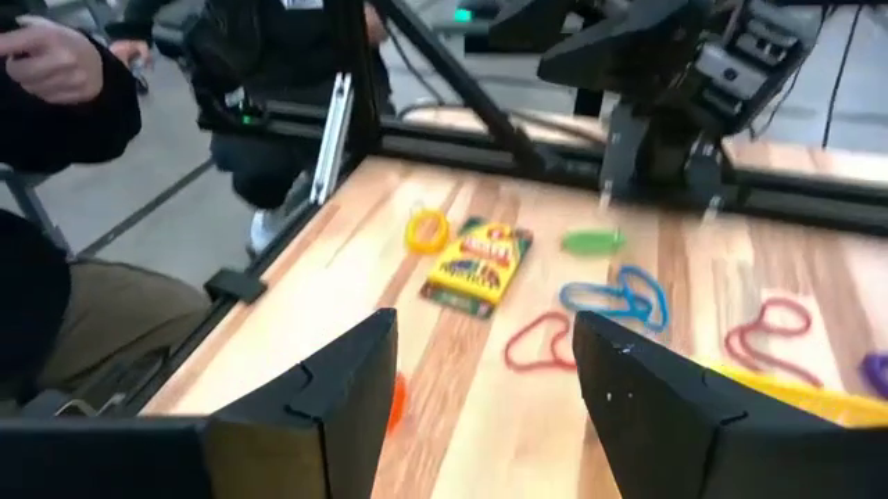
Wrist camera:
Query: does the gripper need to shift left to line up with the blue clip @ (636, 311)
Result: No.
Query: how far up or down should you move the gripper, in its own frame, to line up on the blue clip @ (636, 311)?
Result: It's 0.129 m down.
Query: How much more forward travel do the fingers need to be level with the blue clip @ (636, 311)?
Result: 0.249 m in the pointing direction.
